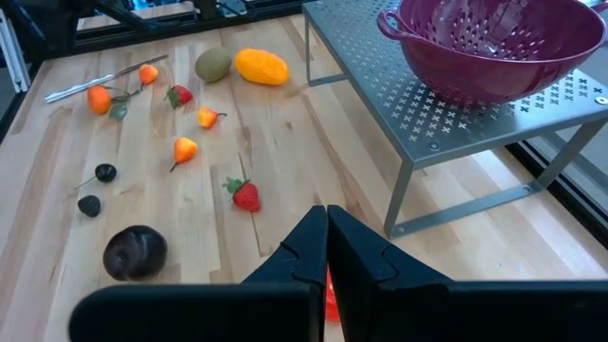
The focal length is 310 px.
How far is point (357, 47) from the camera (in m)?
0.360
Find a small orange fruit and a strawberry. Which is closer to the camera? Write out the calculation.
Small orange fruit: at (98, 94), depth ≈ 49.8 cm
Strawberry: at (243, 190), depth ≈ 37.7 cm
Depths: 37.7 < 49.8
Answer: strawberry
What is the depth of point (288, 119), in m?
0.490
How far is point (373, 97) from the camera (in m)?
0.300
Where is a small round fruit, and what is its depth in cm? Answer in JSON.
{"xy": [136, 248], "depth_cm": 30.6}
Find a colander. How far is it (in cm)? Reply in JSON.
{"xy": [490, 48], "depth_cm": 30.3}
